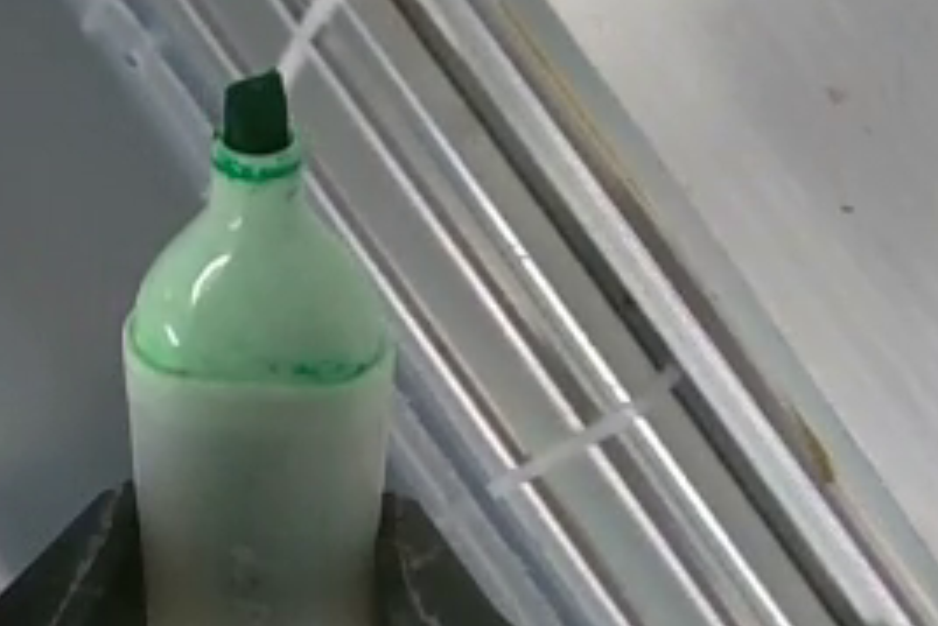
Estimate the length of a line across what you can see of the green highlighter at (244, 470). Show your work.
Real span ~ 2.4 cm
Edges: (134, 470), (383, 470)
Span in pixels = 383 - 134 = 249 px
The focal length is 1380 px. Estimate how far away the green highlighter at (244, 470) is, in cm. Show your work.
Depth = focal length * real span / span in pixels = 1380 * 2.4 / 249 = 13.3 cm
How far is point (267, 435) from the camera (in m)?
0.125
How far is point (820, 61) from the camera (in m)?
0.195
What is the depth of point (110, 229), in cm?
40.7
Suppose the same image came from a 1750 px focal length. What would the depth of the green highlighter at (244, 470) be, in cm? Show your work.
Depth = focal length * real span / span in pixels = 1750 * 2.4 / 249 = 16.9 cm
